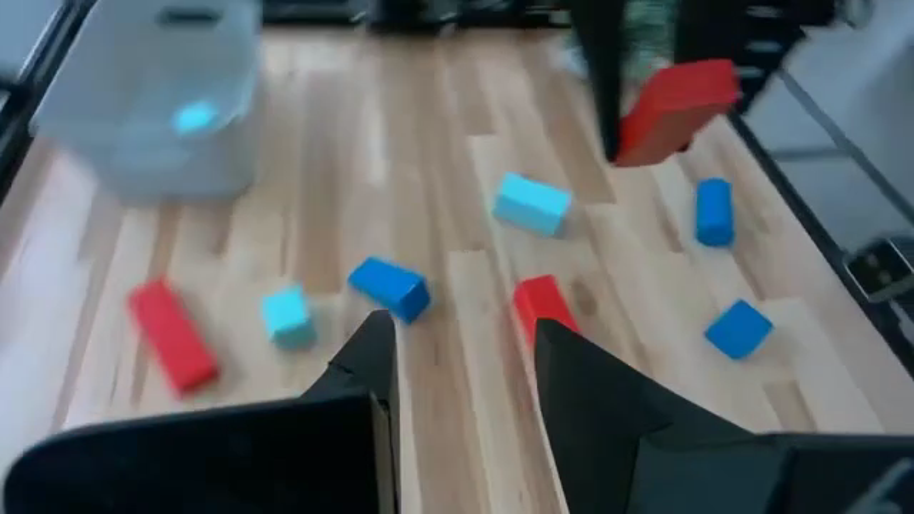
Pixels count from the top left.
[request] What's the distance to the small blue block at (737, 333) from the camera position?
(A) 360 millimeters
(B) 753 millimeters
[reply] A
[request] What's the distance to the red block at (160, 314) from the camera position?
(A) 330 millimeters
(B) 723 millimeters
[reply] A
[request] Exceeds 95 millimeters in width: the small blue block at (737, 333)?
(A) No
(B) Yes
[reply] A
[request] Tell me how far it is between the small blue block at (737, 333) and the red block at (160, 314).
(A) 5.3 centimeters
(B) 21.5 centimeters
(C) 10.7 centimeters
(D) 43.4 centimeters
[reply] D
